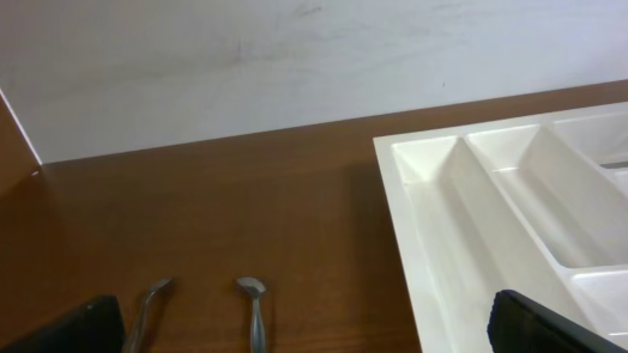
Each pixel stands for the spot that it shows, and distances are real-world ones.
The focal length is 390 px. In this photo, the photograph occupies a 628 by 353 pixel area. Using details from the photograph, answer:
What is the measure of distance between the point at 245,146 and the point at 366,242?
0.29 metres

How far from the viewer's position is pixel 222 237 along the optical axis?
40.2cm

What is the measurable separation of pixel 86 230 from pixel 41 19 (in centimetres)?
33.7

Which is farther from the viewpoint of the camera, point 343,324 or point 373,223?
point 373,223

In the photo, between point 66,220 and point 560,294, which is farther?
point 66,220

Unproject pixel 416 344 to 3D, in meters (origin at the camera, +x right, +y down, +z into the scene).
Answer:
(0.070, 0.114, 0.264)

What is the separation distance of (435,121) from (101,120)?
1.720 ft

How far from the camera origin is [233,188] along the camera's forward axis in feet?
1.59

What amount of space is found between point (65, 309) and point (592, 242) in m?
0.46

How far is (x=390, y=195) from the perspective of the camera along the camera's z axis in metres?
0.34

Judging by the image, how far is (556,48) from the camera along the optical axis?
550mm

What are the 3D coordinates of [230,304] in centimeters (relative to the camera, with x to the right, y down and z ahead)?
(-6.9, 10.6, 32.2)

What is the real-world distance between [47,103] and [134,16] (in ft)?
0.71

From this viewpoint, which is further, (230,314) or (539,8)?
(539,8)

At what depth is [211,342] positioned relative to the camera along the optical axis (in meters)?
0.29

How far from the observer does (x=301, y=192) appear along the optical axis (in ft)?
1.48

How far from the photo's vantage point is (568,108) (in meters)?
0.52

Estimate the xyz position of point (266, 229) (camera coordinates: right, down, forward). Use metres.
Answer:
(-0.049, 0.054, 0.402)

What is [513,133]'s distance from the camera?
40.1 centimetres

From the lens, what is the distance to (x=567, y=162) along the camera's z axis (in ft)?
1.16

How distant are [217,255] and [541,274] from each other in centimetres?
27.3

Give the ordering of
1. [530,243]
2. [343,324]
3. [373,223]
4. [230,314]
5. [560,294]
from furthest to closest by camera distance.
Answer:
[373,223] > [230,314] > [343,324] > [530,243] > [560,294]

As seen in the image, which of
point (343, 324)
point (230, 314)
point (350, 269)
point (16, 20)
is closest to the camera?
point (343, 324)
